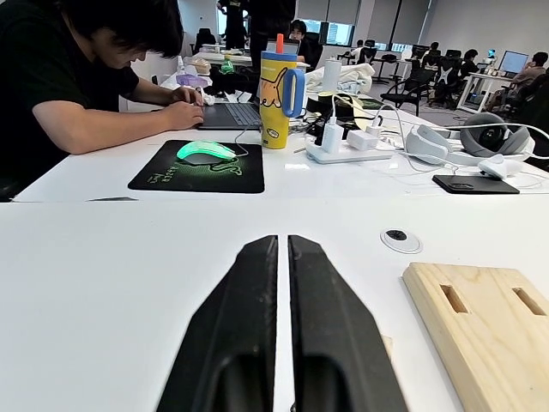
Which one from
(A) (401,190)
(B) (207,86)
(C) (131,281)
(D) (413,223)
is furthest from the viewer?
(B) (207,86)

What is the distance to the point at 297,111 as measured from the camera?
0.601 m

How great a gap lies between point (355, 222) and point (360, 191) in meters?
0.121

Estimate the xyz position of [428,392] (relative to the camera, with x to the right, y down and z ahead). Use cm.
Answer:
(12.0, 13.5, 20.9)

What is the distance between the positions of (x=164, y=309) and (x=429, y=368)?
248mm

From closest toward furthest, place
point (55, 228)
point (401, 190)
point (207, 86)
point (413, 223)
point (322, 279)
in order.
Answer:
point (322, 279), point (55, 228), point (413, 223), point (401, 190), point (207, 86)

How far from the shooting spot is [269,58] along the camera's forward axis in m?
0.570

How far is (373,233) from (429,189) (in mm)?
241

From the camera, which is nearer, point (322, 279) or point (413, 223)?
point (322, 279)

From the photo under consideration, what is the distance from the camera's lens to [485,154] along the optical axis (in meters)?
0.712

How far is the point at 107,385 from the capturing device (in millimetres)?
196

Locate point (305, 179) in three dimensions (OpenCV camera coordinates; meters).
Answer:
(0.053, -0.094, 0.534)

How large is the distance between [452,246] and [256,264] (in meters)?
0.393

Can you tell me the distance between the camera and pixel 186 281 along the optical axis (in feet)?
0.935

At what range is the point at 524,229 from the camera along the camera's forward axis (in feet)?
1.401

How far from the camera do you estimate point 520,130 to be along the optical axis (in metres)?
0.622

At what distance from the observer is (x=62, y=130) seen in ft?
1.694

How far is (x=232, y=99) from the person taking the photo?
1.066 metres

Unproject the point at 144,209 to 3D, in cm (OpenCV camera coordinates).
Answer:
(-20.6, -2.4, 39.5)

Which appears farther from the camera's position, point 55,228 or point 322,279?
point 55,228

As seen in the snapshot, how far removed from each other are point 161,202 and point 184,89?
0.637 m

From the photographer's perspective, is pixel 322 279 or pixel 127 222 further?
pixel 127 222

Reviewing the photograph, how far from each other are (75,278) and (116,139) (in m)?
0.429
